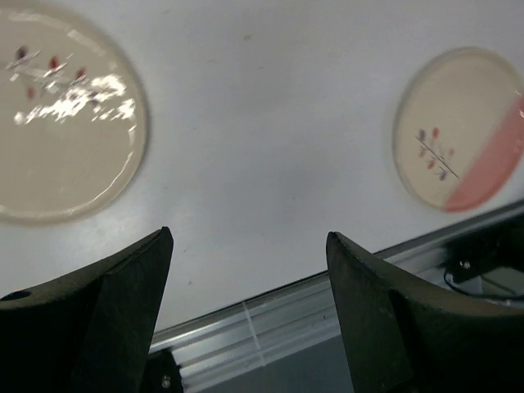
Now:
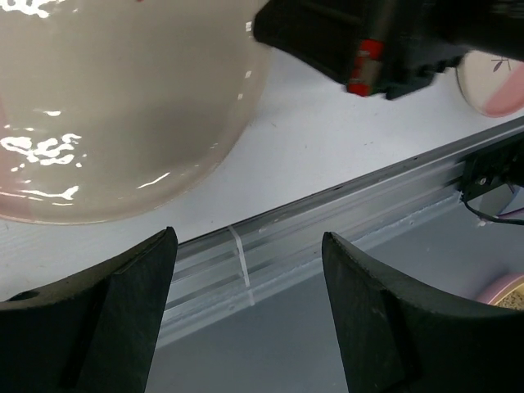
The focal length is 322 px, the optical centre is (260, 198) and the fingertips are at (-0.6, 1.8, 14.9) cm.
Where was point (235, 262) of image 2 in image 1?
[246, 329]
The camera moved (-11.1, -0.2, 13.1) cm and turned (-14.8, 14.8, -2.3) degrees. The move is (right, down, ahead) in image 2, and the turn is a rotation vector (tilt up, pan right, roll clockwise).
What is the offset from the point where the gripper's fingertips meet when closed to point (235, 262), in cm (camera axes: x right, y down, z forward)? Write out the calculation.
Same point in image 1: (246, 329)
Lens distortion: small
With the camera's turn undone = (246, 329) rotated by (14.8, -14.8, 2.3) degrees = (160, 241)
Shift in x = 160 - 235 = -75 px
Pixels from centre = 160 - 260 = -100 px
Depth = (focal length · move right - pixels from centre · move ahead) / shift = (322 · (-11.1) - (-100) · 13.1) / (-75) = (-3574.2 - (-1310)) / (-75) = -2264.2 / (-75) = 30.2 cm
Right of the camera = (x - centre x) · depth / focal length = (235 - 260) · 30.2 / 322 = -2.3 cm
Down from the camera = (y - centre y) · depth / focal length = (262 - 198) · 30.2 / 322 = 6.0 cm
From the fingertips = (right, down, depth) - fingertips = (-2.3, 6.0, 30.2) - (-0.6, 1.8, 14.9) = (-1.7, 4.2, 15.3) cm
Between the fingers? no
